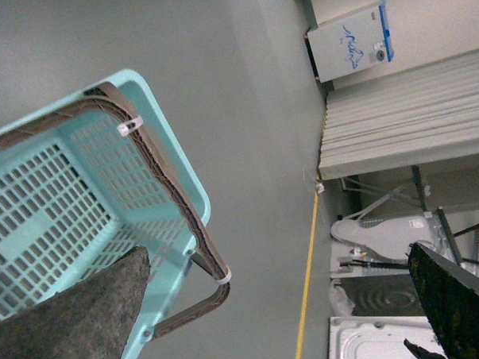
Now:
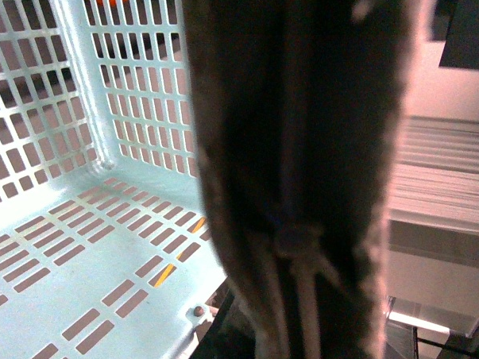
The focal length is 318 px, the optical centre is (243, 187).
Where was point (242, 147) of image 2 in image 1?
moved
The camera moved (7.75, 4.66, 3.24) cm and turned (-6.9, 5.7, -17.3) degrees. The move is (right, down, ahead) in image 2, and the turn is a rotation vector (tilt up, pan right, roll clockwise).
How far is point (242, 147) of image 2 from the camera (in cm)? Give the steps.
In image 1: it moved, so can't triangulate
Depth by eye: about 6.5 cm
